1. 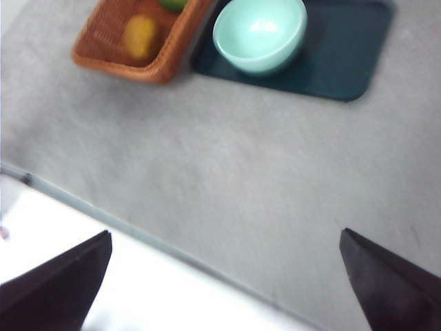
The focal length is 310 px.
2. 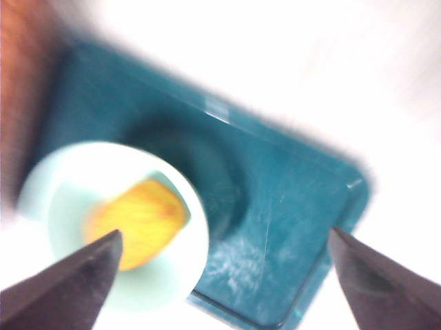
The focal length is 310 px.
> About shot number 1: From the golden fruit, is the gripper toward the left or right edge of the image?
right
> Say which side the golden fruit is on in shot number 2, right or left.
left
